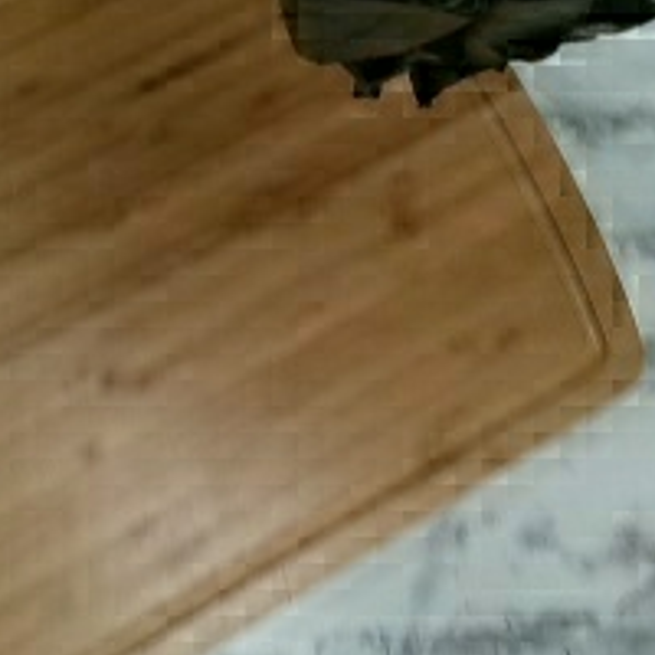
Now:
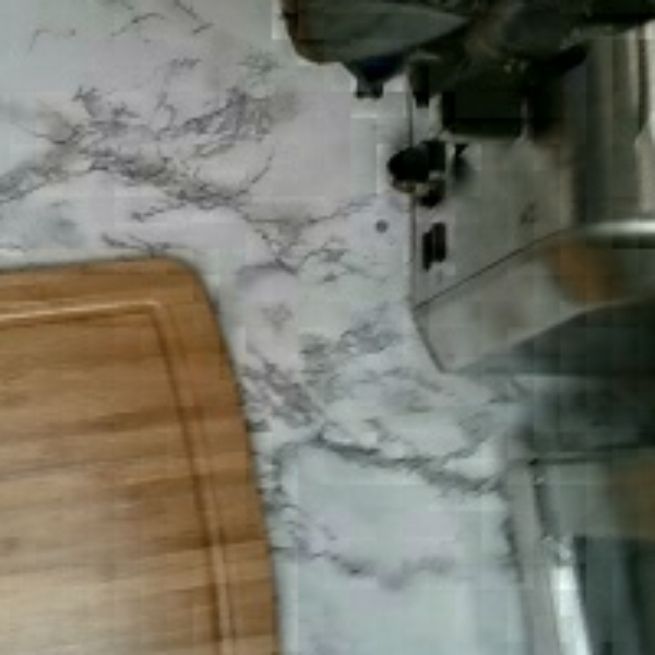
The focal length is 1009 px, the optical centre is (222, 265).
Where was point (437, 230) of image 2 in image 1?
out of view
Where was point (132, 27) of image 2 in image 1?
out of view
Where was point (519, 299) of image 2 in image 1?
out of view
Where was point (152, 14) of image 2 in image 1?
out of view
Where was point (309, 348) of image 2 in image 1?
out of view
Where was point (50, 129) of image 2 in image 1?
out of view
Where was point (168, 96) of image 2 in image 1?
out of view
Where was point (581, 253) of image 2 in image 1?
out of view
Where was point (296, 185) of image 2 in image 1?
out of view
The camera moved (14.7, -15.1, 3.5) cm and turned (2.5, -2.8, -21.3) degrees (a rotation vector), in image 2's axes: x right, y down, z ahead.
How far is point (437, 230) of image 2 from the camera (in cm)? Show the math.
Same point in image 1: out of view, so can't triangulate
Depth ≈ 40.3 cm
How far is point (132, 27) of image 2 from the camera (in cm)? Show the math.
Same point in image 1: out of view, so can't triangulate
Depth ≈ 47.6 cm
